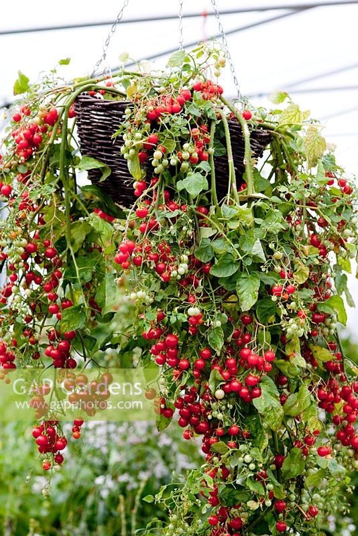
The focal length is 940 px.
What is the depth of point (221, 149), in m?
1.863
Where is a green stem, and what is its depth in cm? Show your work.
Pixel: (246, 147)
Edges: (222, 96), (254, 193)
Size in the image = sqrt((254 - 222)**2 + (193 - 96)**2) = 102 px
Real size ~ 20.0 cm
Depth = focal length * real size / size in the image = 940 * 20.0 / 102 = 184.3 cm
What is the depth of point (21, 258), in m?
1.882
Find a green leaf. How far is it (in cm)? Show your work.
Pixel: (269, 404)
Edges: (263, 376), (275, 431)
Size in the image = sqrt((275 - 263)**2 + (431 - 376)**2) = 56 px
Real size ~ 10.0 cm
Depth = focal length * real size / size in the image = 940 * 10.0 / 56 = 167.9 cm
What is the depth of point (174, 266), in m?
1.710
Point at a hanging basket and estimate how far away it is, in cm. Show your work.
Pixel: (110, 155)
Edges: (80, 140), (258, 157)
Size in the image = sqrt((258 - 80)**2 + (157 - 140)**2) = 179 px
Real size ~ 35.9 cm
Depth = focal length * real size / size in the image = 940 * 35.9 / 179 = 188.5 cm
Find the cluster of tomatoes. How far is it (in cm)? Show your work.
Pixel: (53, 441)
Edges: (42, 467), (77, 417)
Size in the image = sqrt((77 - 42)**2 + (467 - 417)**2) = 61 px
Real size ~ 12.0 cm
Depth = focal length * real size / size in the image = 940 * 12.0 / 61 = 184.9 cm
